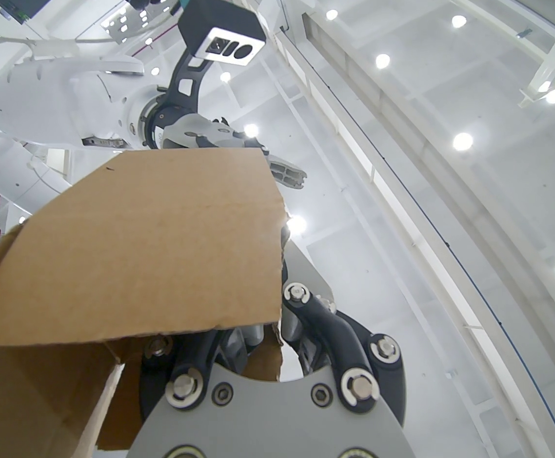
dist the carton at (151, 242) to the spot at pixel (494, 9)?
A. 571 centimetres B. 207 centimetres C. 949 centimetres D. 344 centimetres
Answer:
A. 571 centimetres
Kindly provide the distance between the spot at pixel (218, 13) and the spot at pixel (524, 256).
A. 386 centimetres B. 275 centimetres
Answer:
A. 386 centimetres
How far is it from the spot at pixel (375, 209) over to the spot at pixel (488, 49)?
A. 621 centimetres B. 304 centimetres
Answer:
B. 304 centimetres
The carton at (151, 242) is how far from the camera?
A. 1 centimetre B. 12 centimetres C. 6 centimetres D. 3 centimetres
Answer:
C. 6 centimetres
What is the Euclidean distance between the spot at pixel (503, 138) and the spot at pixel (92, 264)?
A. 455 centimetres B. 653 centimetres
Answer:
A. 455 centimetres
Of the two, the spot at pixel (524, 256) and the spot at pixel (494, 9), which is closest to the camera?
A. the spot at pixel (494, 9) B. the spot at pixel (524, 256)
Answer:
B. the spot at pixel (524, 256)
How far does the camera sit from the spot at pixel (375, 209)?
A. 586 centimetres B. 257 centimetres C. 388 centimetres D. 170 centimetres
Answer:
C. 388 centimetres
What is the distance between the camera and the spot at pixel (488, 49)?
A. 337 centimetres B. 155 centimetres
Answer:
A. 337 centimetres
